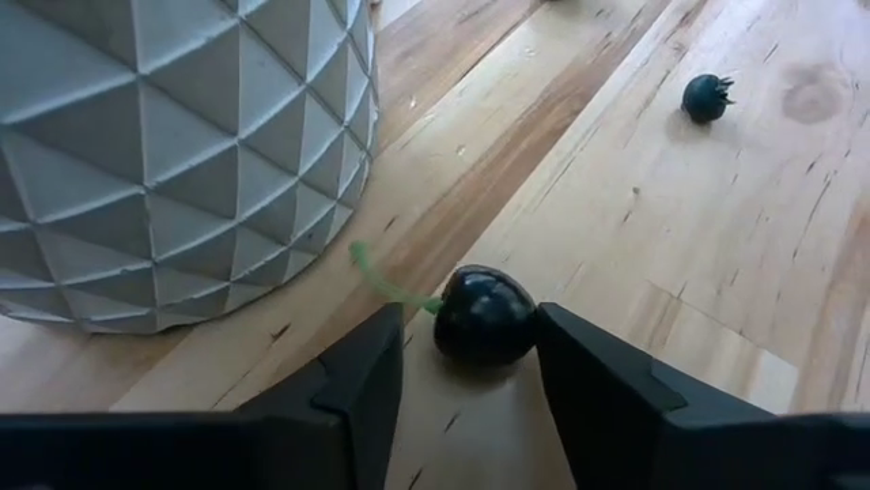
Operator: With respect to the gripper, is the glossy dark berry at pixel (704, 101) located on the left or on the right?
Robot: Right.
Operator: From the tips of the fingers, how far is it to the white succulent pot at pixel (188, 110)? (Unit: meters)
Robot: Around 0.076 m.
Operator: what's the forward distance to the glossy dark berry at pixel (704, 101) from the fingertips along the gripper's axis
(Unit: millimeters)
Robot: Around 63 mm.
